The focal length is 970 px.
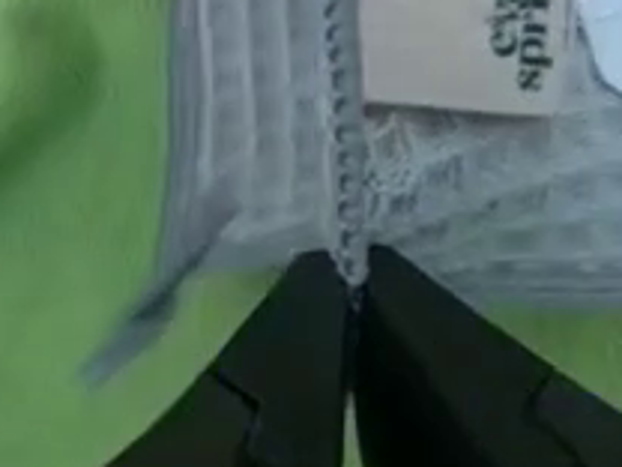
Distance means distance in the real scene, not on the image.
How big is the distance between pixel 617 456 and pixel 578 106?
0.288 ft

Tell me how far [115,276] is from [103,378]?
0.02m

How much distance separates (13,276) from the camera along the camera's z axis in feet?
0.65

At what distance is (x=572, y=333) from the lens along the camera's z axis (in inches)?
6.38

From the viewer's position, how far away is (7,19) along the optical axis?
19.5 cm

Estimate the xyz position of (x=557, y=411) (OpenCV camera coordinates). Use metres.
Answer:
(0.017, 0.012, 0.071)

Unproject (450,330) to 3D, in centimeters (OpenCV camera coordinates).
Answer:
(1.2, 0.8, 8.5)

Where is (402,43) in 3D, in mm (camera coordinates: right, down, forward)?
(13, -28, 140)

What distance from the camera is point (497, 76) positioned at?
0.14m

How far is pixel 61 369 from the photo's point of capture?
0.19 m

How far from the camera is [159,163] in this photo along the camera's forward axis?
186 millimetres

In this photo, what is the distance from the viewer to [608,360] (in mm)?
162

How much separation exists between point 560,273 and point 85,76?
0.10 metres

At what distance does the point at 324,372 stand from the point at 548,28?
0.08 meters

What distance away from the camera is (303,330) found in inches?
3.31

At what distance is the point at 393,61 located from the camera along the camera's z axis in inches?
5.49
